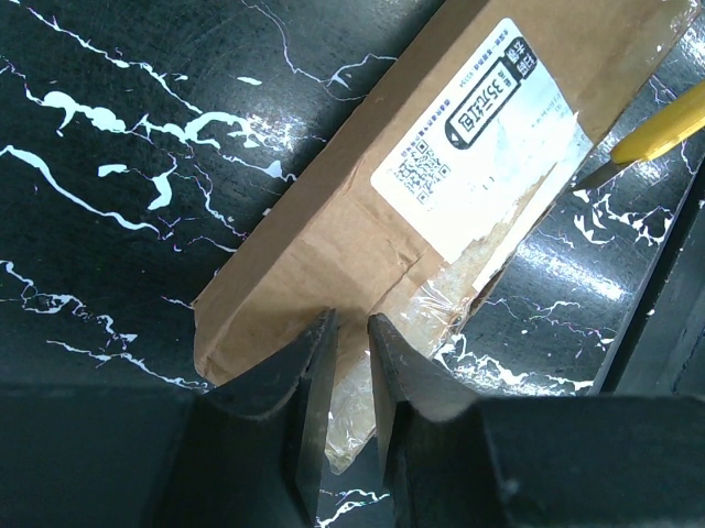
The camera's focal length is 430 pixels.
Prompt: To crop this photo so the yellow utility knife at (681, 118) is cut out but the white label at (500, 129) stays in, which side should be trimmed: left or right?
1: right
2: left
Response: 1: right

Prompt: Put a dot at the midpoint of the yellow utility knife at (681, 118) and the white label at (500, 129): is the yellow utility knife at (681, 118) to the dot's right or left?
1: left
2: right
Response: 2: right

